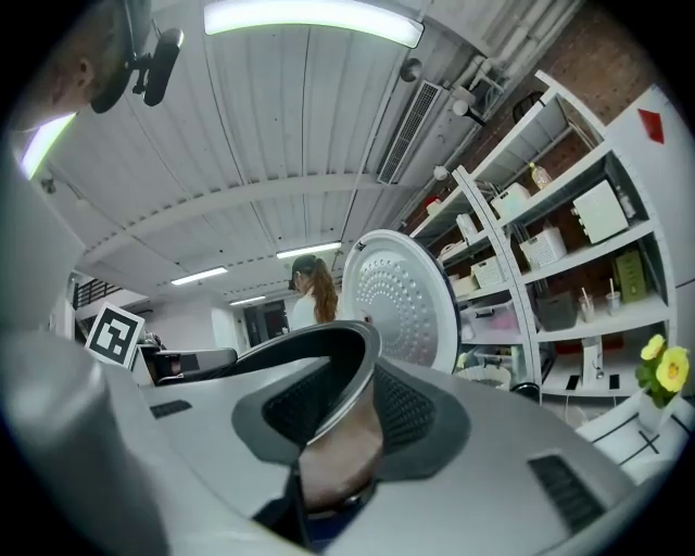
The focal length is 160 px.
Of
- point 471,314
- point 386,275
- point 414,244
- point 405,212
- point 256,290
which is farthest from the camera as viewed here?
point 256,290

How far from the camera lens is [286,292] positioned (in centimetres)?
482.1

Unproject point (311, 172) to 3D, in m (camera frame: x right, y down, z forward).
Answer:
(-0.485, -1.290, 1.742)

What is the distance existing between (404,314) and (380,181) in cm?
213.2

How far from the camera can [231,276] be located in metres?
3.601

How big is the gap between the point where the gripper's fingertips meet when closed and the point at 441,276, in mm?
115

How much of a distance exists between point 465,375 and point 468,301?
2.441 feet

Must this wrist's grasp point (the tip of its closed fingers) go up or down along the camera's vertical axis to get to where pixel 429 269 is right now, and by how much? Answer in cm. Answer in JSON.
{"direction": "up", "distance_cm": 6.2}

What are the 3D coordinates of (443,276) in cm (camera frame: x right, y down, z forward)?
(9.0, -0.3, 14.7)

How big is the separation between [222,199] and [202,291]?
380.8cm

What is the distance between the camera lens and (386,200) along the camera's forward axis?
2.659 meters

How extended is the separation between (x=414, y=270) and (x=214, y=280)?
483.8 cm

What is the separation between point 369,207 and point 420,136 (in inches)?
61.74

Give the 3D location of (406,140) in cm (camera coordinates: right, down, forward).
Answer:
(56.0, -140.4, 132.2)

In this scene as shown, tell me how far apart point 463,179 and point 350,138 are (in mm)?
1213

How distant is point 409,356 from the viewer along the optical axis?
20.7 cm

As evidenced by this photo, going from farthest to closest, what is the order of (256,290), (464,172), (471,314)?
1. (256,290)
2. (471,314)
3. (464,172)

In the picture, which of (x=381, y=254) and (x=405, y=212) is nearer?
(x=381, y=254)

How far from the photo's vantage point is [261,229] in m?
2.452

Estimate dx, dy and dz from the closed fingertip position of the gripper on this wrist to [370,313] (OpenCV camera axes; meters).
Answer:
(0.043, 0.010, 0.188)

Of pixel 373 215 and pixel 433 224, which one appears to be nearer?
pixel 433 224

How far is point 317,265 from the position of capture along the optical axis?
90.6 centimetres

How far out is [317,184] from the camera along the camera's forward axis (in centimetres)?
180.5

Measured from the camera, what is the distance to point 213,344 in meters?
3.560

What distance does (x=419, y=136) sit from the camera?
1273mm

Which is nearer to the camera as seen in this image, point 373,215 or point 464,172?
point 464,172

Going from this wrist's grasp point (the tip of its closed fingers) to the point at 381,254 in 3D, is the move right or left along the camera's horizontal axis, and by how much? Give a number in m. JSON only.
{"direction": "right", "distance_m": 0.054}
